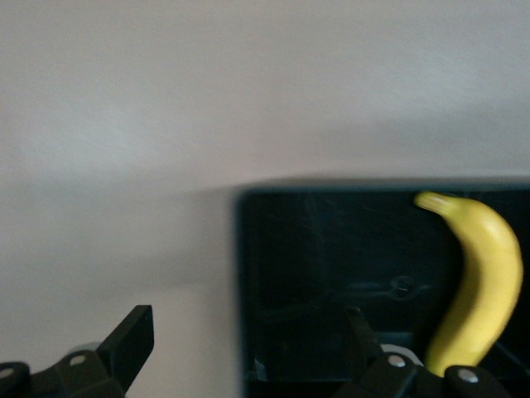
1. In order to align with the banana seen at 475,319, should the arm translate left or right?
The answer is right.
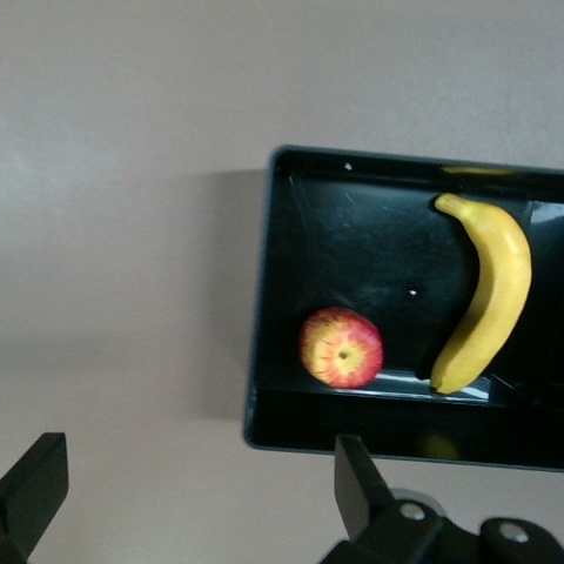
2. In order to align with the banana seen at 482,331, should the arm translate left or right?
The answer is right.
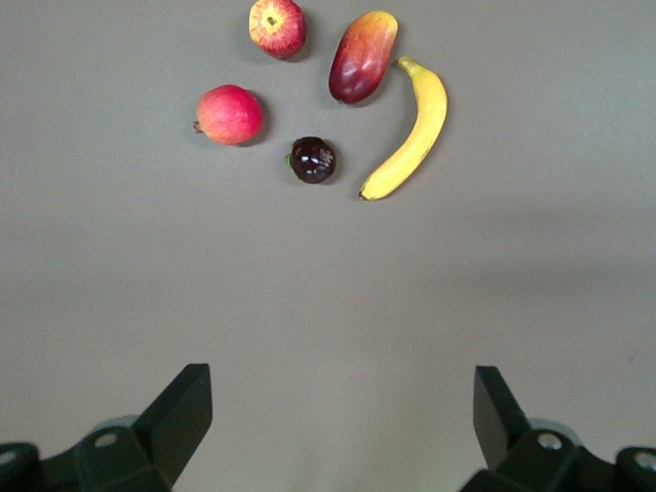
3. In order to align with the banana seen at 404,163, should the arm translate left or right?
The answer is right.
